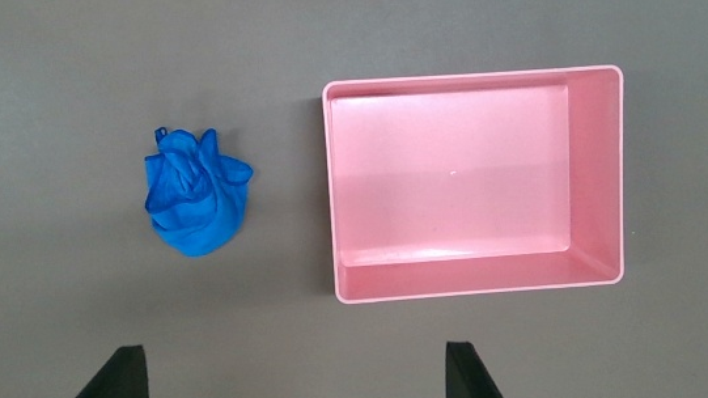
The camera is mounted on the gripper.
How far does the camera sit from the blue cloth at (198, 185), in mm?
599 mm
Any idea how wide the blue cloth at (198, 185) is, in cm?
11.6 cm
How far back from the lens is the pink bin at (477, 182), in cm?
64.4 cm
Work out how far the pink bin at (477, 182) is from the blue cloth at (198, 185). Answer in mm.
345 mm
